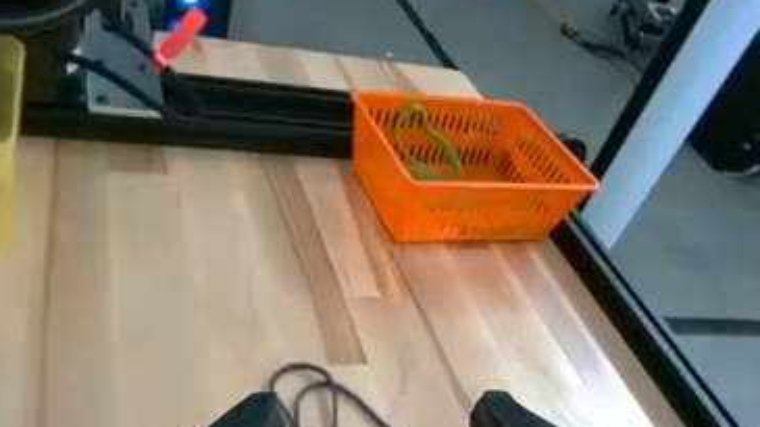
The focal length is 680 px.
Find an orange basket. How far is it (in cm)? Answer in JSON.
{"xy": [477, 209], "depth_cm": 44.5}
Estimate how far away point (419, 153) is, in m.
0.523
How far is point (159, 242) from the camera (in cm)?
39.8
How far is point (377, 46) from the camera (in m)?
2.868
